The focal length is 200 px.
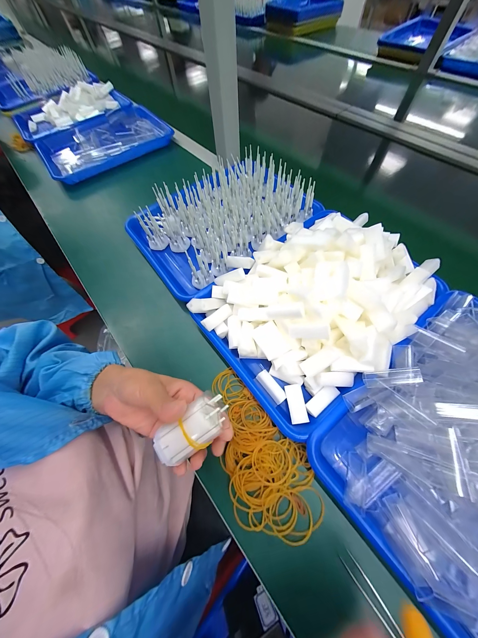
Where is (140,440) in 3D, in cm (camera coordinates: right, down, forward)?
(-13.6, 16.7, 28.2)

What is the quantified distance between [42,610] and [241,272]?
33.5 centimetres

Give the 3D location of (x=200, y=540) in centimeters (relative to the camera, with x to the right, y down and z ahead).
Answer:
(-5.9, 34.3, 31.7)

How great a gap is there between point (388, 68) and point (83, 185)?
4.287 feet

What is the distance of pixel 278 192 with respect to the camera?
1.279 ft

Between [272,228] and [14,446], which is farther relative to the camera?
[272,228]

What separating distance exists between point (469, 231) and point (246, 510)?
6.091ft

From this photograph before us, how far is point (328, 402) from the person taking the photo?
252 mm

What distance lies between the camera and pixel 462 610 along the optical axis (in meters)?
0.170

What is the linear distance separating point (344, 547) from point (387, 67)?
60.87 inches

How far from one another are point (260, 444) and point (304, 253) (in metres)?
0.240

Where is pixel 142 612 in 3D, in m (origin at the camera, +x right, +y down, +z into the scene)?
(-0.085, 0.258, 0.180)

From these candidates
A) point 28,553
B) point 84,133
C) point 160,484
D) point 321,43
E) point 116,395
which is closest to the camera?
point 28,553

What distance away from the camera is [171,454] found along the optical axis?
0.181 metres

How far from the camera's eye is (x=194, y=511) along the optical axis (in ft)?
1.098

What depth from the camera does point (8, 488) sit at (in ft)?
0.512

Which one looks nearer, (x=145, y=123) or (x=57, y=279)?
(x=145, y=123)

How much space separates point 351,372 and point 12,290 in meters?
1.100

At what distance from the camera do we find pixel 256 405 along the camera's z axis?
0.271m

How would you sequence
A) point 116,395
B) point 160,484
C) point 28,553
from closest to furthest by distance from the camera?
point 28,553 < point 116,395 < point 160,484

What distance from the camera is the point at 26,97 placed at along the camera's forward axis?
0.747 metres

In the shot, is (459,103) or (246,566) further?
(459,103)

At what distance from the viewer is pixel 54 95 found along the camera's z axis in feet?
2.383
